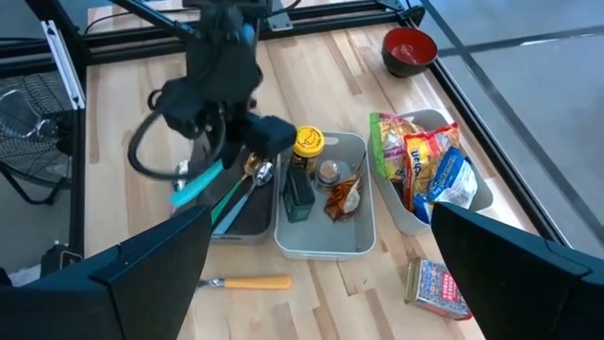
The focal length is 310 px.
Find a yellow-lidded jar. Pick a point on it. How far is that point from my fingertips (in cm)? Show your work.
Where the fingertips would meet: at (329, 219), depth ≈ 10.9 cm
Yellow-lidded jar: at (309, 142), depth ≈ 45.0 cm
Ahead = object depth - fingertip depth = 45.0 - 10.9 = 34.1 cm
Right of the fingertips ≈ 0.3 cm
Down from the fingertips ≈ -5.5 cm
Total distance = √(ahead² + right² + down²) = √(34.1² + 0.3² + (-5.5)²) = 34.5 cm
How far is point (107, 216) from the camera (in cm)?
48.2
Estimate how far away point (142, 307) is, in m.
0.068
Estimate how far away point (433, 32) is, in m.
2.086
